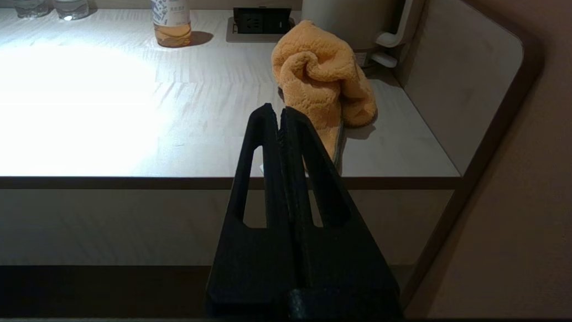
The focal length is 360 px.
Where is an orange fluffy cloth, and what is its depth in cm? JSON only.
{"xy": [319, 76], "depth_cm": 40.2}
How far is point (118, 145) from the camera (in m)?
0.421
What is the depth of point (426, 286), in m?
0.515
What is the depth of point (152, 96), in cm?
50.9
